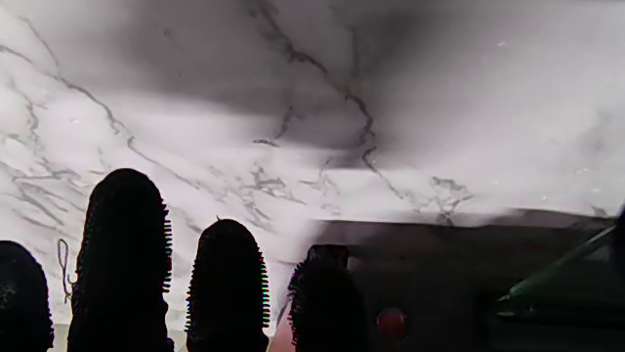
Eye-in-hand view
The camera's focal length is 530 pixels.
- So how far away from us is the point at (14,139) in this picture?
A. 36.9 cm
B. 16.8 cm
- B
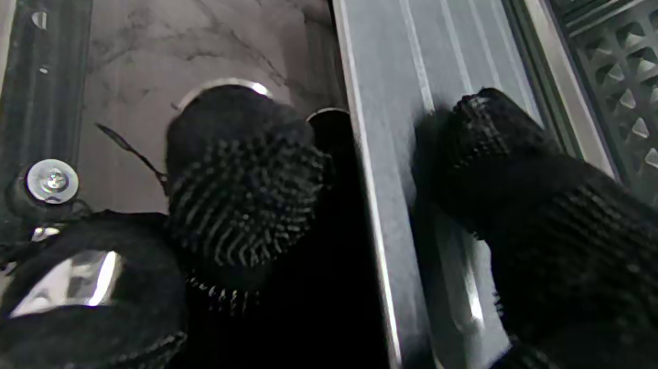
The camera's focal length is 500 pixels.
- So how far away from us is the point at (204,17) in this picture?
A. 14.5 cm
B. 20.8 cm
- B
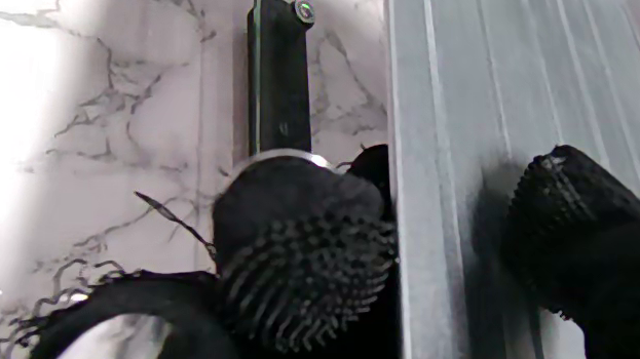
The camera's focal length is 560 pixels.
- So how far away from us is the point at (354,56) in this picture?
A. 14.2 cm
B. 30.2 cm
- B
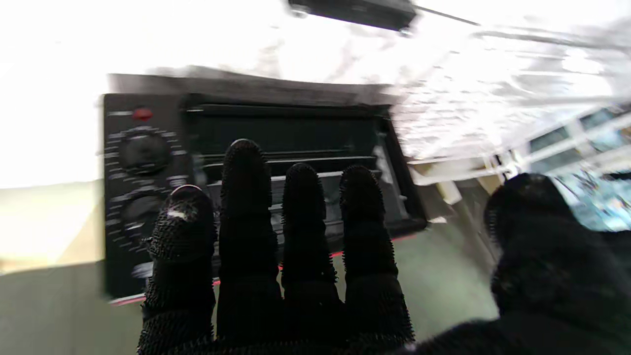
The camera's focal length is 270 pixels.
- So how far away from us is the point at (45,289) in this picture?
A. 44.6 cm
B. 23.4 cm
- A
